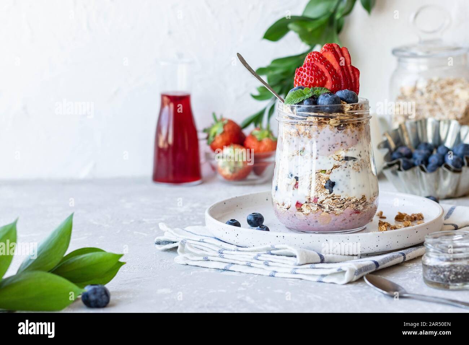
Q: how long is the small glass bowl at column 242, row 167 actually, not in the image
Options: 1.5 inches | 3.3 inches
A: 3.3 inches
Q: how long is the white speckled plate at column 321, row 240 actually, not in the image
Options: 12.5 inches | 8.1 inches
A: 8.1 inches
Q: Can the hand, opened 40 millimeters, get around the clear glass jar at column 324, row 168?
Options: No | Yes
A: No
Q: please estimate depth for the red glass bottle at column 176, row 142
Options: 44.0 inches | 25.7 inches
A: 44.0 inches
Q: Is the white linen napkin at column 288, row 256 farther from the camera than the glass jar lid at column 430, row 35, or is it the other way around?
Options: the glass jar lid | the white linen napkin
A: the glass jar lid
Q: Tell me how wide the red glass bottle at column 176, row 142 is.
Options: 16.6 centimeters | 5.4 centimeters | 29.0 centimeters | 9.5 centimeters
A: 5.4 centimeters
